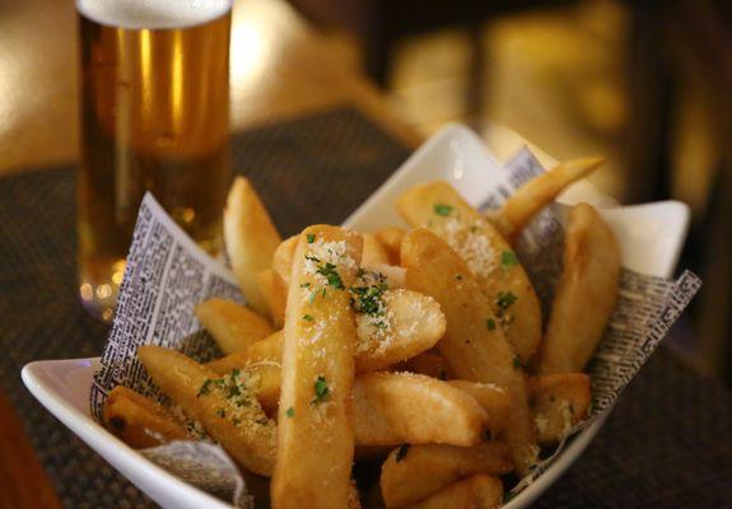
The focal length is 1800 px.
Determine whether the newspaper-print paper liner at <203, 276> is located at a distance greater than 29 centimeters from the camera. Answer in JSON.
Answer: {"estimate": true}
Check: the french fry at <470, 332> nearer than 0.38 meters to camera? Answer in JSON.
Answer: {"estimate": false}
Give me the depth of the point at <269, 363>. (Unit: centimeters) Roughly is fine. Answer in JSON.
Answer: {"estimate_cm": 58}
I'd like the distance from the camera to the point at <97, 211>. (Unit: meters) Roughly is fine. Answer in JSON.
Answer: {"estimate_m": 0.70}
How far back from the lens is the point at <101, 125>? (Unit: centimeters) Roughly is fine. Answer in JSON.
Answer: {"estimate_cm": 69}
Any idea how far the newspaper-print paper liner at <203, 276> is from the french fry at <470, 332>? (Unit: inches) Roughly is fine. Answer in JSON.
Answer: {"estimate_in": 5}
